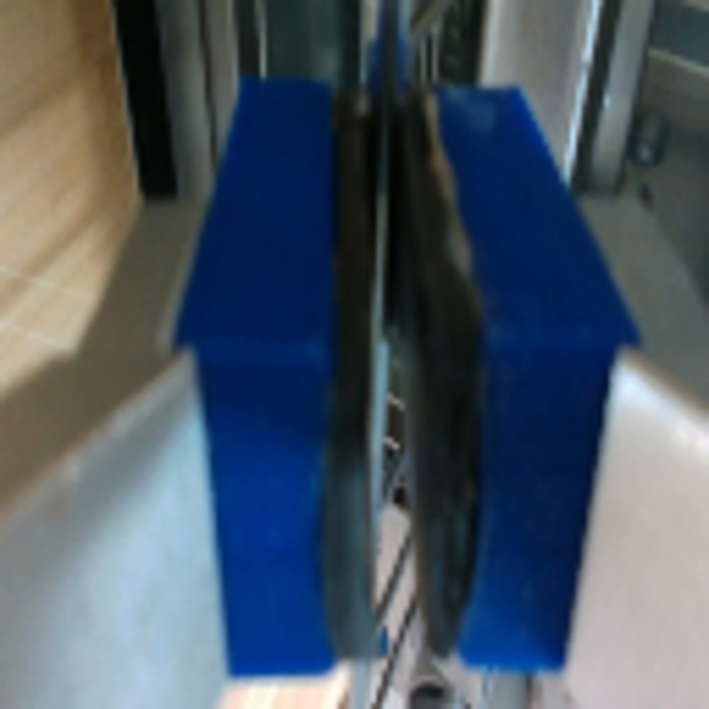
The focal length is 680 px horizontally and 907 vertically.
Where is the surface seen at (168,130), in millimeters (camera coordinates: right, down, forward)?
(-51, -46, 189)

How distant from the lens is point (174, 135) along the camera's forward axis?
0.19 metres

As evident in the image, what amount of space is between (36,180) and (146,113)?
0.03 meters

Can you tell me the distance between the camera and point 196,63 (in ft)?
0.61

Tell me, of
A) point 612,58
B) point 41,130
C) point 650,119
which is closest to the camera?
point 41,130

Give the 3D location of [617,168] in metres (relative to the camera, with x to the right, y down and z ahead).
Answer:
(0.092, -0.048, 0.242)

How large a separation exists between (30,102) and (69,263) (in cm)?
3.5

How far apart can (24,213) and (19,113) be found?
0.72 inches

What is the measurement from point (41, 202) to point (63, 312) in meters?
0.03

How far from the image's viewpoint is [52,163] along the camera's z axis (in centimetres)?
17.2

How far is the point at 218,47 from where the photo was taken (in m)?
0.19

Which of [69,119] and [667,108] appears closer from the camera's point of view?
[69,119]

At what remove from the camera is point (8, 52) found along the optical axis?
0.502 ft

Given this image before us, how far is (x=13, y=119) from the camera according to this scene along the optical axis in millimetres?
158

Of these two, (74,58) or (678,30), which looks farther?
(678,30)

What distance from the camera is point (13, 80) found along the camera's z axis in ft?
0.51

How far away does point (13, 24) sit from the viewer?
152 mm

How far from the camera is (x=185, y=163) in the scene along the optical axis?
19.4cm

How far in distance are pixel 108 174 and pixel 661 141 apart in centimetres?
25.0

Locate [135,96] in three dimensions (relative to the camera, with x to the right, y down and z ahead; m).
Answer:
(-0.058, -0.051, 0.183)

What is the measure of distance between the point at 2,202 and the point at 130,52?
42 millimetres

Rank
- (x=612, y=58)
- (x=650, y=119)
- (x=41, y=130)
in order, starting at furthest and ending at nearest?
(x=650, y=119)
(x=612, y=58)
(x=41, y=130)
